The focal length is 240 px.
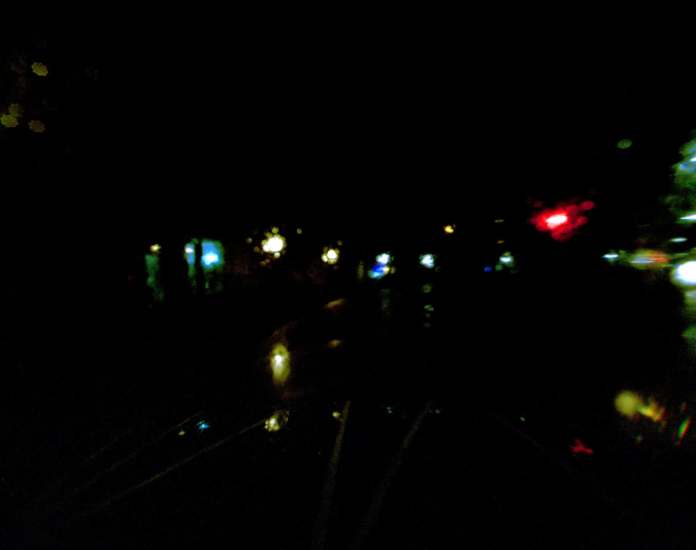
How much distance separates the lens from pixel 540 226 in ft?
18.5

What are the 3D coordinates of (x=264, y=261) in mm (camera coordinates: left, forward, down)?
(6356, 18360, -1193)

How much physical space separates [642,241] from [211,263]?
70.1 m

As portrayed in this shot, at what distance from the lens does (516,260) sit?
4319 centimetres

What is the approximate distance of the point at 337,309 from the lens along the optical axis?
1244 cm

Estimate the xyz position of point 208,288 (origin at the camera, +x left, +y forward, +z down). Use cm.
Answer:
(803, 1391, 64)

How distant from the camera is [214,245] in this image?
14161mm

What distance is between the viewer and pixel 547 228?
18.5 feet

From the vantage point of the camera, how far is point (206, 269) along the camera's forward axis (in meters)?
13.0

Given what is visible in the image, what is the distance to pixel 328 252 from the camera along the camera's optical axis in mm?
27359

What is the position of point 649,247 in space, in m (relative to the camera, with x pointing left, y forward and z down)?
(-57.79, 47.05, -5.86)

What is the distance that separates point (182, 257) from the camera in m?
11.5

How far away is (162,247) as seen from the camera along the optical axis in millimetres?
10428

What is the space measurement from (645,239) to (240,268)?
232ft

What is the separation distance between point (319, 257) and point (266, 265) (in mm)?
8487
